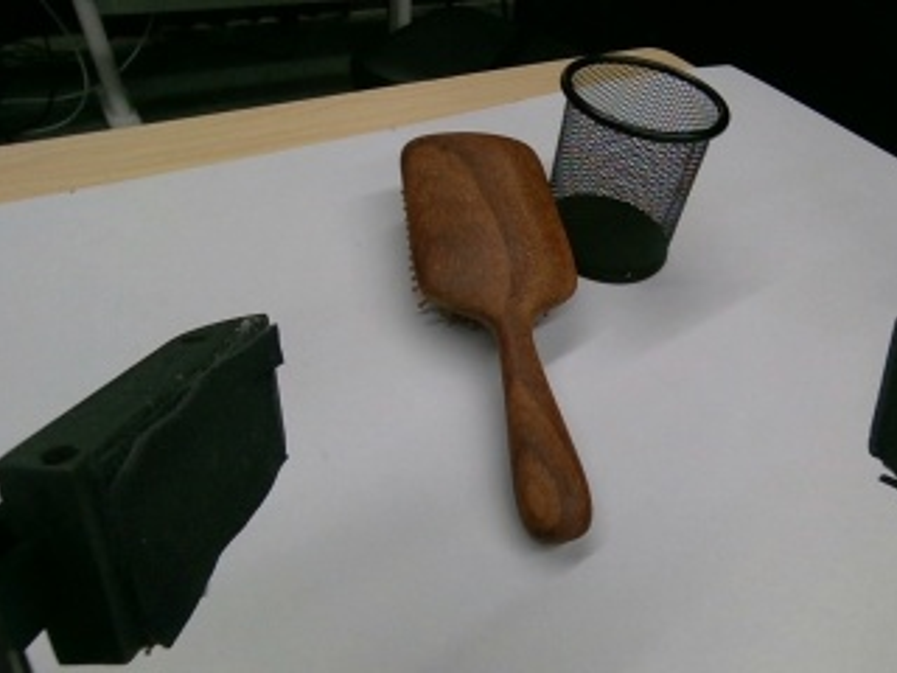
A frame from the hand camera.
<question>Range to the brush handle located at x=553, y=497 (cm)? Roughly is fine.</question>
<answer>23 centimetres</answer>
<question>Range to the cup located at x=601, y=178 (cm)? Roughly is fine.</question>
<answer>32 centimetres</answer>
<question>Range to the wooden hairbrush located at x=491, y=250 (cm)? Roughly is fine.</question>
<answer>30 centimetres</answer>
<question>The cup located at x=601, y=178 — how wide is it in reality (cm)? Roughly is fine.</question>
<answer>8 centimetres</answer>
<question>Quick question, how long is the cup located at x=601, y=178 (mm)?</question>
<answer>126 millimetres</answer>
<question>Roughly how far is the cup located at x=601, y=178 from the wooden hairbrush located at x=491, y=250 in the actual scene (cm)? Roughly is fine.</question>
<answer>7 centimetres</answer>
